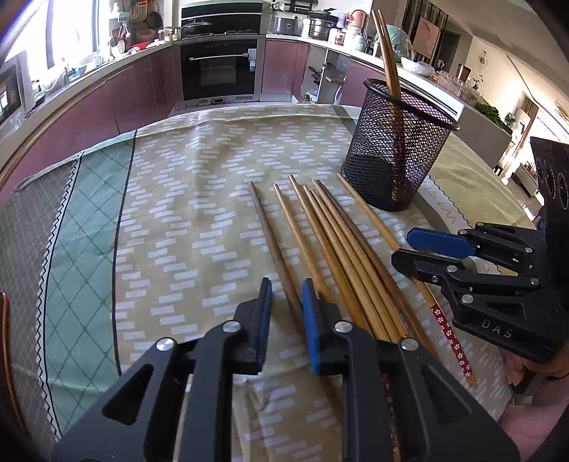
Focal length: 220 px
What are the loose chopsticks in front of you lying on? A patterned tablecloth
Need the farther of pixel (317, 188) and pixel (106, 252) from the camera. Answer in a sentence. Seen from the camera, of pixel (317, 188) and pixel (106, 252) the further one is pixel (317, 188).
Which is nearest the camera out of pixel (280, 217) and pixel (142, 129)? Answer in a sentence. Of pixel (280, 217) and pixel (142, 129), the one in front from the camera's view is pixel (280, 217).
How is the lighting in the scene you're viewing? The scene is brightly lit, with strong light coming in at the upper left and upper right.
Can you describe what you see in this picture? Several chopsticks lie side by side on a patterned cloth near a black mesh holder, with black gripper parts in the foreground and a kitchen with an oven and counters behind.
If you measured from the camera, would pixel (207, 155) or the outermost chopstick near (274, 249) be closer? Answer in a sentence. Between the outermost chopstick near (274, 249) and pixel (207, 155), the nearer to the camera turns out to be the outermost chopstick near (274, 249).
